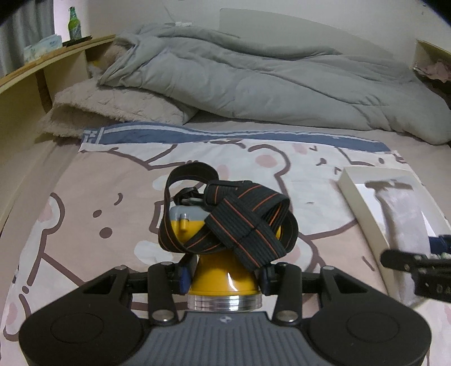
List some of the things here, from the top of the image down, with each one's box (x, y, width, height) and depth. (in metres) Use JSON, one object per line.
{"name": "gray blanket", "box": [100, 24, 351, 120], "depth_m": 0.566}
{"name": "beige fluffy pillow", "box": [41, 78, 157, 59], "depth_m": 0.429}
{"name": "white open box", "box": [338, 166, 113, 132], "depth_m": 0.424}

